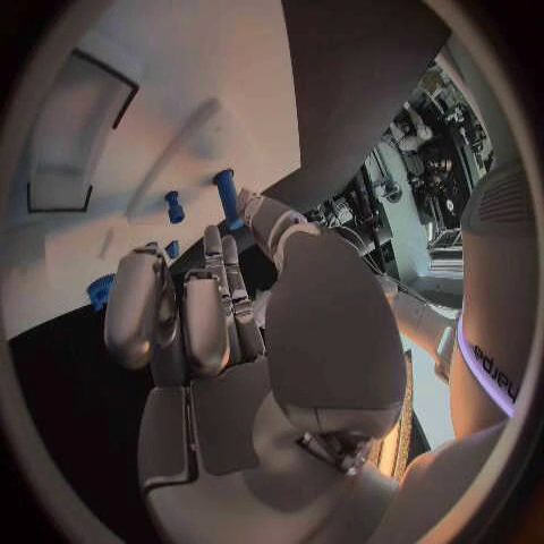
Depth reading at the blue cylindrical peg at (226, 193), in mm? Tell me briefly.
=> Around 126 millimeters.
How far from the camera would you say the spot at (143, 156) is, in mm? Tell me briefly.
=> Depth: 68 millimeters.
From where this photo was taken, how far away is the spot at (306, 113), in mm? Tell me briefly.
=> About 114 millimeters.
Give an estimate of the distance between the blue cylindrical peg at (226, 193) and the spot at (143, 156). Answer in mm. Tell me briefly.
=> I'd say 72 millimeters.
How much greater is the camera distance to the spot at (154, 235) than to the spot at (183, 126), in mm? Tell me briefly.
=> by 81 millimeters
